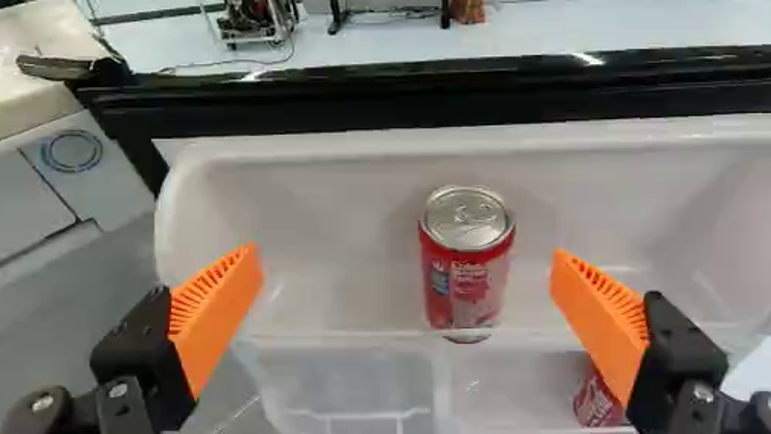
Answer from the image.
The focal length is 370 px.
In this image, is the can at pixel 464,223 narrower than 7 centimetres? Yes or no?
Yes

